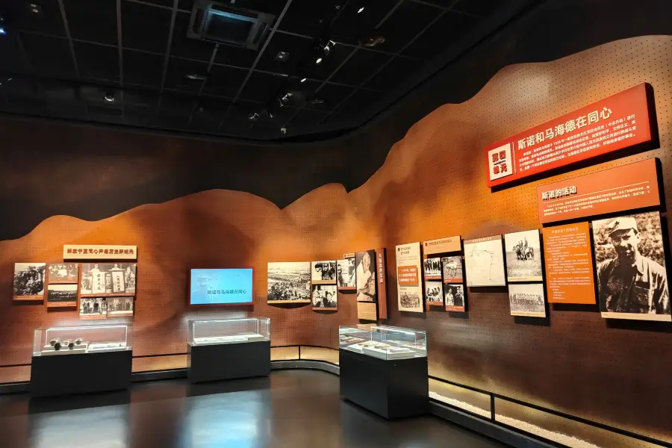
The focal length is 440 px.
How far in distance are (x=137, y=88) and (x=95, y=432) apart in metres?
5.16

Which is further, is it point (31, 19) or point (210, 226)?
point (210, 226)

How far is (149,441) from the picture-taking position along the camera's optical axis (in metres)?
4.52

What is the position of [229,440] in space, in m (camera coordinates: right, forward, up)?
(-1.08, 4.49, -2.20)

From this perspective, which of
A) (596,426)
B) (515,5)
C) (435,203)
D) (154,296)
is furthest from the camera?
(154,296)

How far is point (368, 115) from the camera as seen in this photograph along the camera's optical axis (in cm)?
821

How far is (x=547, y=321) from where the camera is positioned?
4.45 meters

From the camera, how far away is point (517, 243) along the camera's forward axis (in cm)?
479

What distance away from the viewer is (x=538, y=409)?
4.05 metres

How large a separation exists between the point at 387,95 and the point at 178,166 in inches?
168

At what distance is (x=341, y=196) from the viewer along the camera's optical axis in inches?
354

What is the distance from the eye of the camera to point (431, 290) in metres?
6.25

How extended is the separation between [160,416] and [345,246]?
4555 millimetres

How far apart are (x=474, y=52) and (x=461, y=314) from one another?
340cm

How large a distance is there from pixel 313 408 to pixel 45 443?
292cm

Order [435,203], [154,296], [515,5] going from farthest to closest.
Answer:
[154,296] → [435,203] → [515,5]

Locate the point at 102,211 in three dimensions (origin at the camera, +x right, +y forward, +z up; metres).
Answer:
(-4.22, 7.96, 0.22)

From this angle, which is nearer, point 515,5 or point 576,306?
point 576,306

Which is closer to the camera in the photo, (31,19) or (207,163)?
(31,19)

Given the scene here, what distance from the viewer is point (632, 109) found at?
3.72m

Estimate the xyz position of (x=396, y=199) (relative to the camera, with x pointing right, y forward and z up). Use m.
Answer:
(1.01, 7.27, 0.40)

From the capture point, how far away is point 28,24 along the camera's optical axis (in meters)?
5.40

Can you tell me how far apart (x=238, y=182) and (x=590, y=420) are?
711 centimetres
